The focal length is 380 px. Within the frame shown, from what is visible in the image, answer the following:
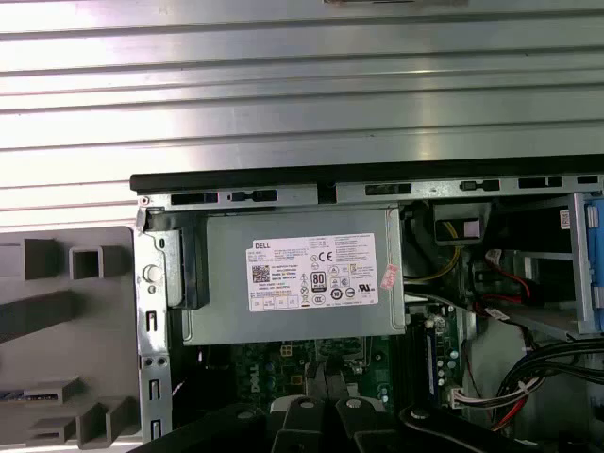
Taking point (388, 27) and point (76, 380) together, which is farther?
point (388, 27)

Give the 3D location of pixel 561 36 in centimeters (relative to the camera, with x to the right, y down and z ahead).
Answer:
(20.2, -15.2, 28.8)

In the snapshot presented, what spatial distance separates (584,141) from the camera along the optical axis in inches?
10.98

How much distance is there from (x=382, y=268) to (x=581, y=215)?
126mm

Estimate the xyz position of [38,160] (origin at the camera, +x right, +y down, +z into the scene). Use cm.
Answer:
(-17.0, -4.6, 24.0)

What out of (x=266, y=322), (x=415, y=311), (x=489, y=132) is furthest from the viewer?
(x=489, y=132)

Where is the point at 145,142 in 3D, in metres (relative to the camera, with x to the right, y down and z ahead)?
(-0.104, -0.060, 0.250)

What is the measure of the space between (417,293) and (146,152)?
20.4cm

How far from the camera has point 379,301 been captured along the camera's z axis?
226mm

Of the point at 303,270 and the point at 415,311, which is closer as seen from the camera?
the point at 303,270

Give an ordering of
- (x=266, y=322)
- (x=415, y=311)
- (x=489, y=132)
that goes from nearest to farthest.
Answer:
(x=266, y=322), (x=415, y=311), (x=489, y=132)

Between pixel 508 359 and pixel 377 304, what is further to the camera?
pixel 508 359

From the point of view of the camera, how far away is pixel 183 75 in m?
0.26

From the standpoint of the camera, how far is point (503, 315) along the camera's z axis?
250 millimetres

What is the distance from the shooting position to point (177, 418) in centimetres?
21.3

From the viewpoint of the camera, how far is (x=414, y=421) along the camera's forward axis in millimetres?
92

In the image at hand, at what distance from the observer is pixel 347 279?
22.7 cm

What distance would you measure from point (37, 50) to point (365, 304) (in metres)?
0.27

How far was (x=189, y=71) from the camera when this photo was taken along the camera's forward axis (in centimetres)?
25.9

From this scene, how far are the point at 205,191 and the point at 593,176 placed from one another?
22.9 centimetres

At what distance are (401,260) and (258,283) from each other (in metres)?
0.09

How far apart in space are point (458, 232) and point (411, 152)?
65mm

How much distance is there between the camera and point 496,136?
274mm
